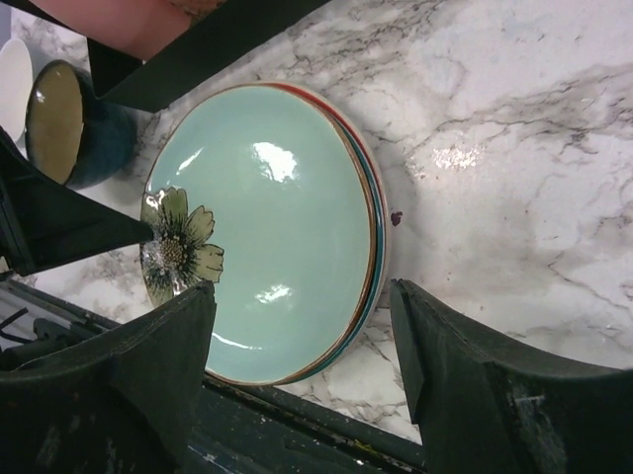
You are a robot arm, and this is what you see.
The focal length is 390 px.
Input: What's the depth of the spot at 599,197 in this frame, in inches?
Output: Approximately 7.4 in.
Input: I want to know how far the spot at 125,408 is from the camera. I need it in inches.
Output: The spot at 125,408 sits about 3.1 in away.
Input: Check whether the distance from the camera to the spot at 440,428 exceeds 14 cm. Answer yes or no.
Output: No
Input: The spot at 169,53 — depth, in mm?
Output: About 271 mm.
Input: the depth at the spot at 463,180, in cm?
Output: Its depth is about 22.4 cm.
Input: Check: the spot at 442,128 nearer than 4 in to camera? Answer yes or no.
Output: No
